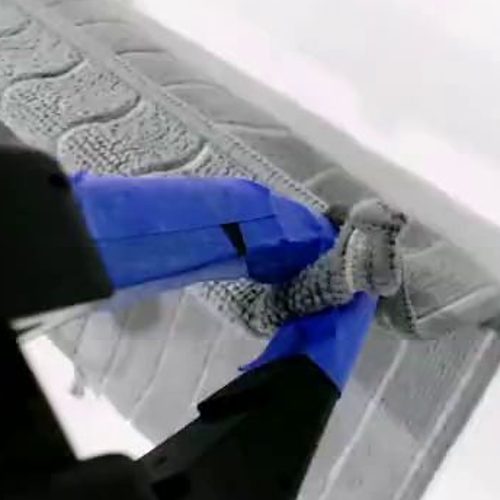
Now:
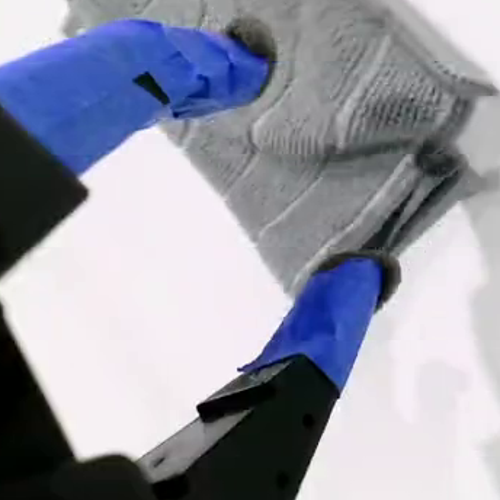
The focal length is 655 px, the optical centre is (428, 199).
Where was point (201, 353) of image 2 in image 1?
out of view
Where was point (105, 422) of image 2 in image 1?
out of view
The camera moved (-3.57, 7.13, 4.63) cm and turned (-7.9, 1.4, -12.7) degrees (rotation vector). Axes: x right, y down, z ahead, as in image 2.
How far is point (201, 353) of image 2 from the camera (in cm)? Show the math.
Match in image 1: out of view, so can't triangulate
Estimated depth ≈ 27.1 cm
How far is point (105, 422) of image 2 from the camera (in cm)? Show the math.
Match in image 1: out of view, so can't triangulate
Estimated depth ≈ 31.8 cm
